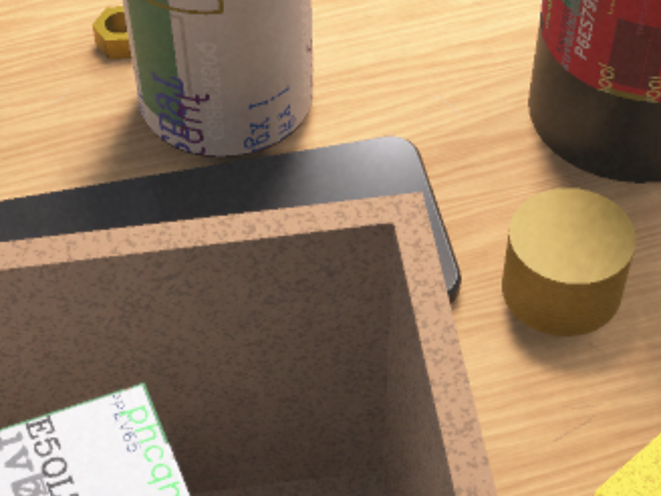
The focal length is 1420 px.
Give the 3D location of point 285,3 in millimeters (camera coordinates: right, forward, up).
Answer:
(-15, 478, 81)

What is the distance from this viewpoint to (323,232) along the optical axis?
34.6 cm

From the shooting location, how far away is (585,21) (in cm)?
47.3

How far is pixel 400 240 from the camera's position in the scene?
1.124ft

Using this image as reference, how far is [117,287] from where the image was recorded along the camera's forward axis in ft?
1.148

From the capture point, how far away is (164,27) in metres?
0.477

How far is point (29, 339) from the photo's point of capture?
361 millimetres

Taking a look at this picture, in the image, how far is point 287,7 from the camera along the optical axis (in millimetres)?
481

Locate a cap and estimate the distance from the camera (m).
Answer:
(567, 261), 0.456 m

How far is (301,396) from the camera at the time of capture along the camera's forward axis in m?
0.399
